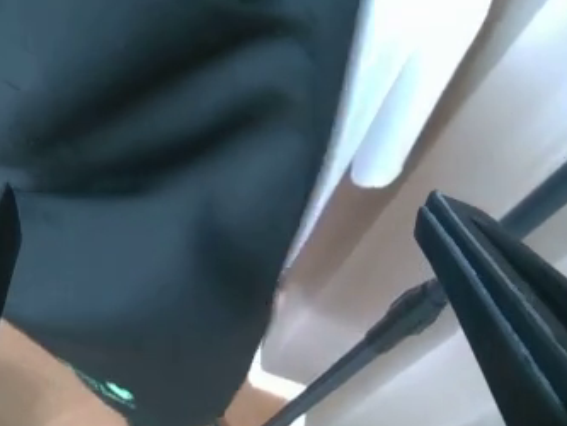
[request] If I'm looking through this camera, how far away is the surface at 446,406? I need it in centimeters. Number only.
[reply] 96.4
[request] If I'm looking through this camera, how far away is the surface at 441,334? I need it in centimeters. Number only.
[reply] 82.8
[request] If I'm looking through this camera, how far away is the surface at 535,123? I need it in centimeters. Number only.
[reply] 69.4
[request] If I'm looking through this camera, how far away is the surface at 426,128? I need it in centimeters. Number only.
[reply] 74.0
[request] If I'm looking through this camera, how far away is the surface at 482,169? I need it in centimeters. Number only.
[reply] 75.8
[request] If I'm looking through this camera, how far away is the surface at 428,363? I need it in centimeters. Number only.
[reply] 87.1
